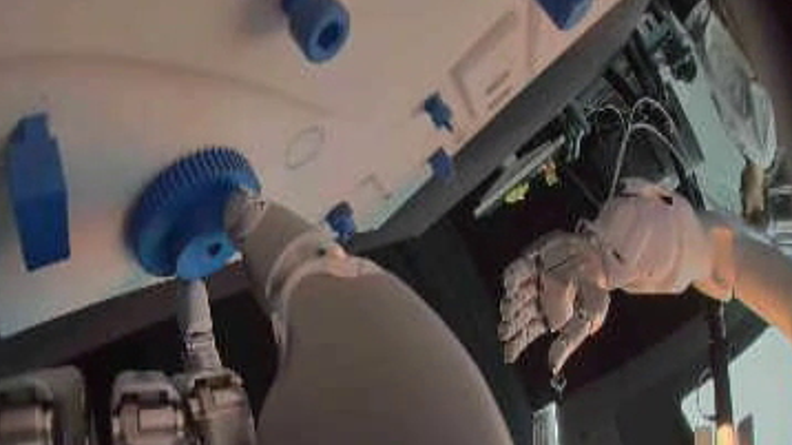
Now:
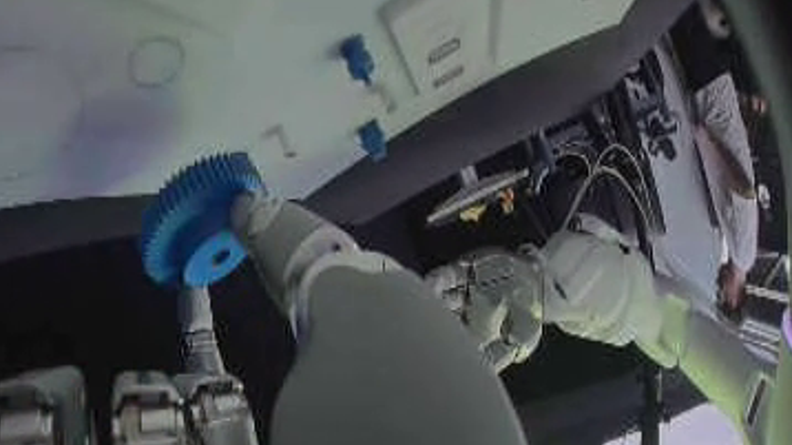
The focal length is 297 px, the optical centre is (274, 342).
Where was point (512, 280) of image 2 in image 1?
[576, 258]
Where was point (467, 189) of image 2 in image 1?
[509, 171]
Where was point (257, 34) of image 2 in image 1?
[375, 111]
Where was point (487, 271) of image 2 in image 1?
[553, 256]
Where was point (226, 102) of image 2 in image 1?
[344, 165]
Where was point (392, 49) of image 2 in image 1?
[460, 94]
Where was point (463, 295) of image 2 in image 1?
[535, 284]
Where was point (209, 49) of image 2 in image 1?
[342, 129]
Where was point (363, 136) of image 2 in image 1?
[433, 162]
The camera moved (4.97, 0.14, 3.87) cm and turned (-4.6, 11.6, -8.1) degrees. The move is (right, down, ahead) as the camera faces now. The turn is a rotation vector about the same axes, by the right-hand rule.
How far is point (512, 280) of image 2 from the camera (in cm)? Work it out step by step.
In image 1: (576, 258)
Lens distortion: too large to triangulate
Depth ≈ 24.6 cm
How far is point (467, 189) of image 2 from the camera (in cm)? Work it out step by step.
In image 1: (509, 171)
Lens distortion: too large to triangulate
Depth ≈ 126.0 cm
